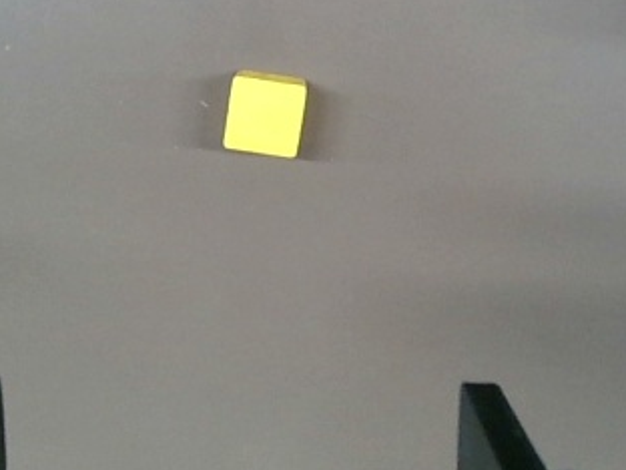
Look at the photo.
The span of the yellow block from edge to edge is five centimetres.
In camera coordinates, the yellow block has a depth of fifty-two centimetres.
